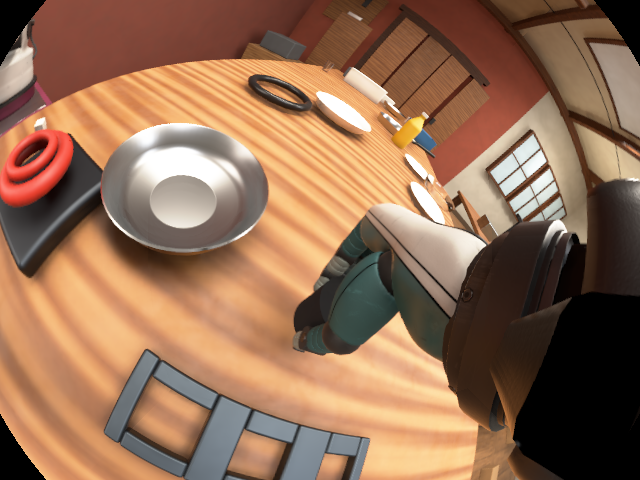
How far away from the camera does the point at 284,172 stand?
1.133ft

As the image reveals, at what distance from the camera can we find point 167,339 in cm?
14.0

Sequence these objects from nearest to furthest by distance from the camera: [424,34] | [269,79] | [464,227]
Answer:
[269,79] → [424,34] → [464,227]

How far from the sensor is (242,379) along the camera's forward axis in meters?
0.158

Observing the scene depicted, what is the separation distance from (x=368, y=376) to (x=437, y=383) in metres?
0.168

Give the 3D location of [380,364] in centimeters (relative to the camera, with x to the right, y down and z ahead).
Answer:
(7.8, 16.1, 24.5)

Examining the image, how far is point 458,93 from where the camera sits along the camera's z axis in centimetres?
291.1

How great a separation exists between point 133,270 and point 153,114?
0.906 ft

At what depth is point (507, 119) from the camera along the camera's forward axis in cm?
291.5

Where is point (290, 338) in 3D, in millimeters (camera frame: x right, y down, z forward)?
(-30, 100, 206)

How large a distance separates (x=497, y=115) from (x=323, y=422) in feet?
17.722

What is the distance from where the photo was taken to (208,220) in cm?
21.6

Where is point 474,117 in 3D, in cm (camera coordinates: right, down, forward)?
(318.1, -252.2, 323.0)

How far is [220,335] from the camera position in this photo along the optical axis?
17.0cm

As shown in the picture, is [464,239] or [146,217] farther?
[146,217]

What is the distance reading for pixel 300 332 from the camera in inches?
5.87

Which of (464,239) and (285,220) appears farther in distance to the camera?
(285,220)

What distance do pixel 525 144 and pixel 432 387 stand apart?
18.247 feet

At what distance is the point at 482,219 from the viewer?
2155 mm

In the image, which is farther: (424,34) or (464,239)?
(424,34)

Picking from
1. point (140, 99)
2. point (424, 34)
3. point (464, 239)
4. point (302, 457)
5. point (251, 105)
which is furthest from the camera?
point (424, 34)

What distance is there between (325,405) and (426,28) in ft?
16.202

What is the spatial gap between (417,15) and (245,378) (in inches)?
196.72
